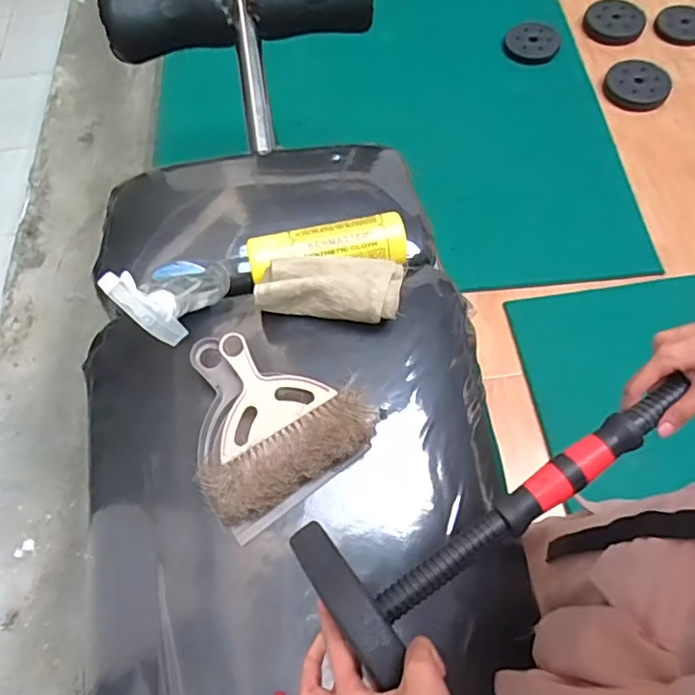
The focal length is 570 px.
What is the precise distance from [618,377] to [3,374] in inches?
56.46

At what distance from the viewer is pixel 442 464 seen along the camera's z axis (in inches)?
23.17

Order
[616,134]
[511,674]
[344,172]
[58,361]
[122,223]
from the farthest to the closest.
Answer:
[616,134] > [58,361] > [344,172] > [122,223] > [511,674]

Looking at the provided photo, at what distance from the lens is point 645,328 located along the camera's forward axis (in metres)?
1.353

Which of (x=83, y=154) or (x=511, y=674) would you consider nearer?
(x=511, y=674)

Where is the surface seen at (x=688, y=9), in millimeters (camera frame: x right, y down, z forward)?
(1036, -1028, 1721)

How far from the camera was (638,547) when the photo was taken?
0.429 meters

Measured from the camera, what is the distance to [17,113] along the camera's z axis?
2.066m

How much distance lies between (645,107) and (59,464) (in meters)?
1.775

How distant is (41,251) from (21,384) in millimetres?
387

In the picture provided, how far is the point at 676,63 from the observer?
64.88 inches

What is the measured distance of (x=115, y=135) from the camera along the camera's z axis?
1640 millimetres

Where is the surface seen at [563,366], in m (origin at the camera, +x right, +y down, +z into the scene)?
(0.520, 0.045, 1.364)

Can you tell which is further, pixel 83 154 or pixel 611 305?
pixel 83 154

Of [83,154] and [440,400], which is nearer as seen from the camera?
[440,400]

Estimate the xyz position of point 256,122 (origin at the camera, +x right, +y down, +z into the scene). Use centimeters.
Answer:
(-16.0, -39.5, 99.5)

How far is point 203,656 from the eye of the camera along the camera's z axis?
0.538 meters

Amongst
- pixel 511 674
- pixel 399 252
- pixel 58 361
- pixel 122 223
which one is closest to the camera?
pixel 511 674

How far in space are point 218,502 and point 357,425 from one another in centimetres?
15.0

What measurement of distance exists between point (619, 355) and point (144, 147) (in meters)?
1.392

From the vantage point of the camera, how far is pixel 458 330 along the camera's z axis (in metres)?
0.675

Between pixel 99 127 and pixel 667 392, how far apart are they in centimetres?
169.3

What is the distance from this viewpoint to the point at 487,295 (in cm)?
140.5
